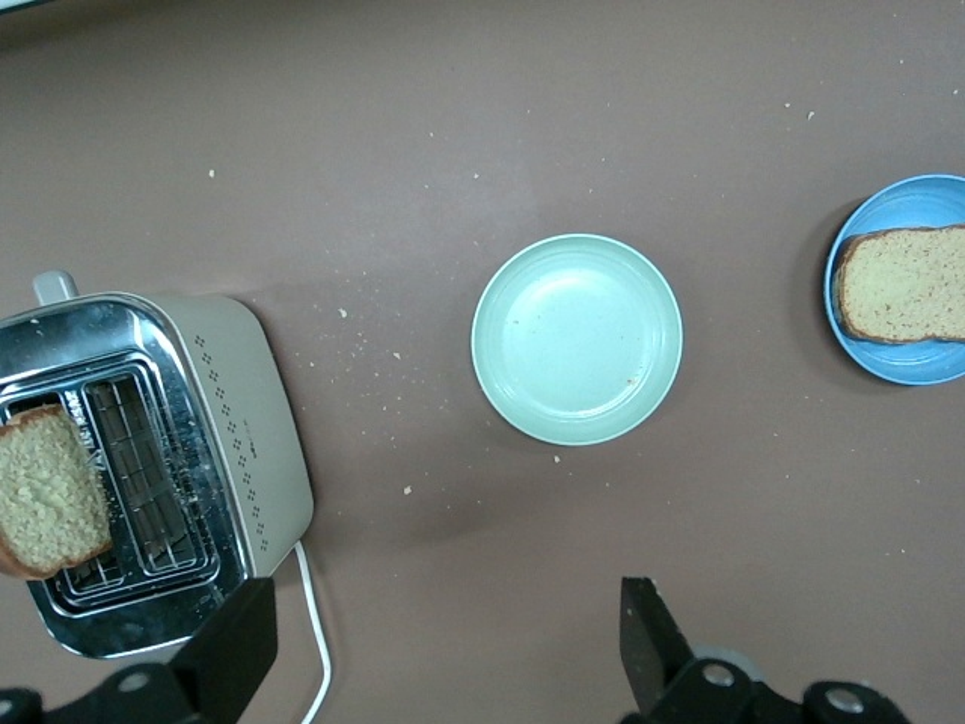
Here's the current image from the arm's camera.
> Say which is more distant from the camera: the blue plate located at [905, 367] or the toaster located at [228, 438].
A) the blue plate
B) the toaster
A
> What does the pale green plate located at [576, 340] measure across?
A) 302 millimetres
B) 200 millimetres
B
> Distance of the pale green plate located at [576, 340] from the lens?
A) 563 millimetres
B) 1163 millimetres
A
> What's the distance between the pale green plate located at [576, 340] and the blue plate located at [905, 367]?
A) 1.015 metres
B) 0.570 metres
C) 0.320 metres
C
